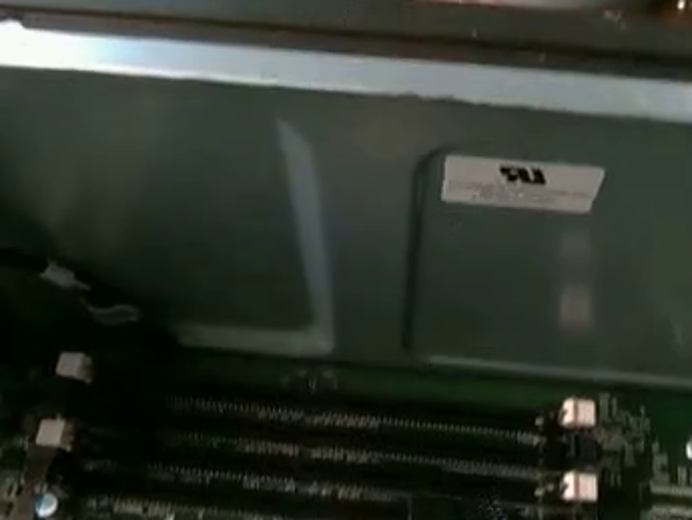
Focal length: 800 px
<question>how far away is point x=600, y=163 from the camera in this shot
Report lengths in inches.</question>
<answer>Approximately 5.6 in.</answer>
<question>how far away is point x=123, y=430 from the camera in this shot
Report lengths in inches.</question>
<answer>Approximately 9.7 in.</answer>
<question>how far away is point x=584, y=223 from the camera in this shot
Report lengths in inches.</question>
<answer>Approximately 6.4 in.</answer>
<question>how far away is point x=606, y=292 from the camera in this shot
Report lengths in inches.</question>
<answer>Approximately 7.5 in.</answer>
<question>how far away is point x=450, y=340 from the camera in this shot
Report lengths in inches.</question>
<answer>Approximately 9.1 in.</answer>
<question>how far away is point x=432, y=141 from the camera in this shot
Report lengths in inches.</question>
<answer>Approximately 5.7 in.</answer>
